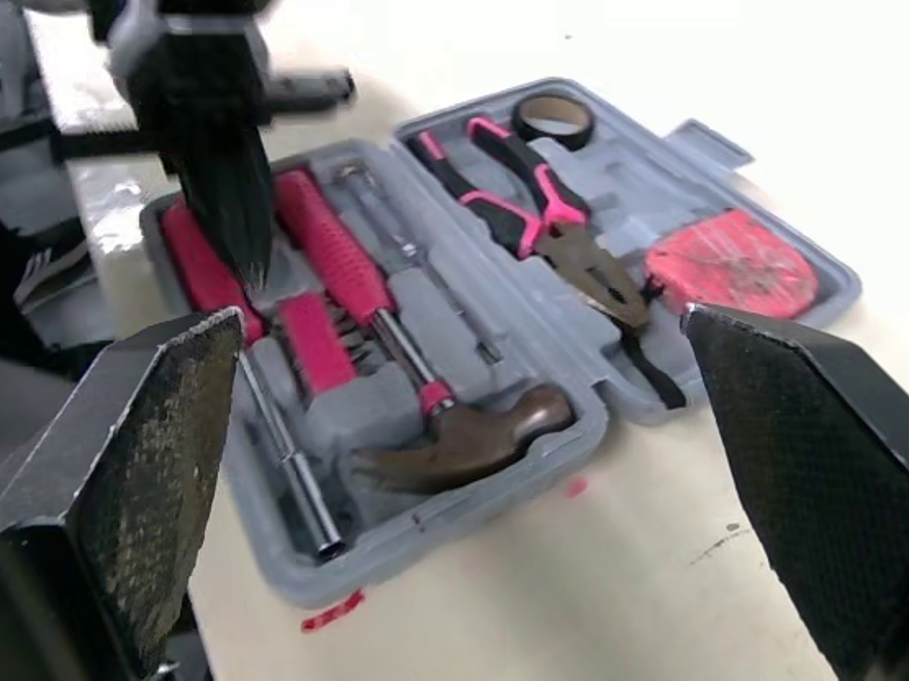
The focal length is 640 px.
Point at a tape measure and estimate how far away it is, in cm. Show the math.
Location: (728, 266)
Opposite edges: (646, 258), (813, 266)
Apparent size = sqrt((813 - 646)^2 + (266 - 258)^2) = 167 px
Real size ≈ 6.5 cm
Depth = focal length * real size / apparent size = 640 * 6.5 / 167 = 24.9 cm
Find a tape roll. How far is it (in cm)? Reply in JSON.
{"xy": [551, 115], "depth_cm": 35.1}
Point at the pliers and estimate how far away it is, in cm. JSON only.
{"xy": [541, 207], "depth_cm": 29.2}
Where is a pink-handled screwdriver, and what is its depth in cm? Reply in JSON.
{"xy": [205, 262], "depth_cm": 26.1}
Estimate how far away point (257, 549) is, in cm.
18.3
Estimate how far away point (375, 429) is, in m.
0.21
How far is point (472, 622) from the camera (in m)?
0.18
